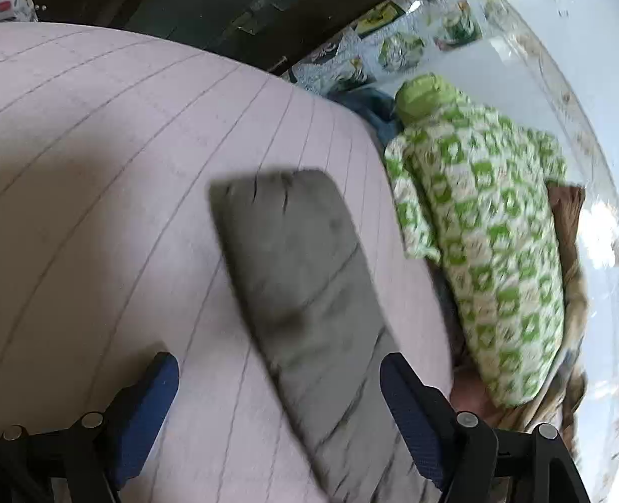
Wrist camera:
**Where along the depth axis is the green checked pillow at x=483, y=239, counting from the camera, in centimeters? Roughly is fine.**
40

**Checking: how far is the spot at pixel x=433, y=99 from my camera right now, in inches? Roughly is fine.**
17

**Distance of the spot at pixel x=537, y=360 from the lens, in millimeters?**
363

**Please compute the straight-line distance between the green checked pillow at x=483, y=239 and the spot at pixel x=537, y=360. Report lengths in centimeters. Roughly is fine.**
21

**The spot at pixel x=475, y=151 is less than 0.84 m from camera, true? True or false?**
True

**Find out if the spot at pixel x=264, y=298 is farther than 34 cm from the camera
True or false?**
False

